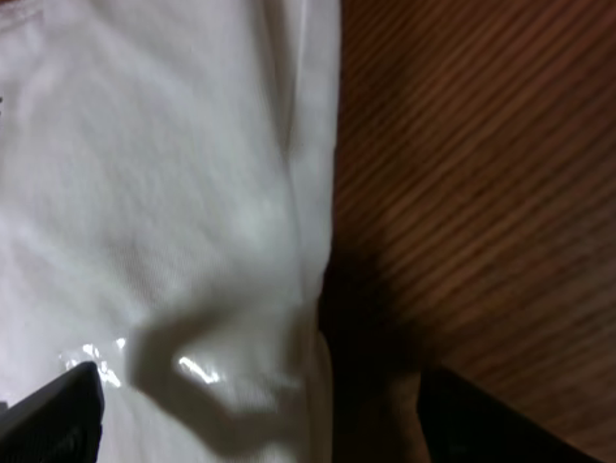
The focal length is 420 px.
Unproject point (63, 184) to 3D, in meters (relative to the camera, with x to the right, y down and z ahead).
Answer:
(-0.074, -0.014, 0.120)

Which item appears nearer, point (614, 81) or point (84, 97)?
point (614, 81)

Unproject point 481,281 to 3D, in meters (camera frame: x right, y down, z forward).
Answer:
(0.040, 0.012, 0.102)

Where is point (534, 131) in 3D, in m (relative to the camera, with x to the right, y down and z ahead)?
(0.049, -0.022, 0.095)

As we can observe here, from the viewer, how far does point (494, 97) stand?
0.097 m

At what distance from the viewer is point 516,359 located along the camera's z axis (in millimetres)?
102

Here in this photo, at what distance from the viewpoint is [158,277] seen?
11.3 centimetres

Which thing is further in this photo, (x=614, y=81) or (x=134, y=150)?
(x=134, y=150)

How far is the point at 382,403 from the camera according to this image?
4.43 inches

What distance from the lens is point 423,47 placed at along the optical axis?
0.100m

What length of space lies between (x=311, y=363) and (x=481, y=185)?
6.0cm

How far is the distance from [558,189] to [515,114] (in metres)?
0.019

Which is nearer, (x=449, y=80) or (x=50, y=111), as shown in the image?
(x=449, y=80)

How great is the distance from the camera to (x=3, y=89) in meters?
0.132

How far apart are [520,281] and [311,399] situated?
5.9cm

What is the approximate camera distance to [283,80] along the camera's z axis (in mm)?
102

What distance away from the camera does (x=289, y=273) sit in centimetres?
10.7

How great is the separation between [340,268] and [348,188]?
0.068 feet

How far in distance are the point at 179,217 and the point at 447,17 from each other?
0.081 m

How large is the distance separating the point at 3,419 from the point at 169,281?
53 mm

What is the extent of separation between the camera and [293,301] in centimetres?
10.8
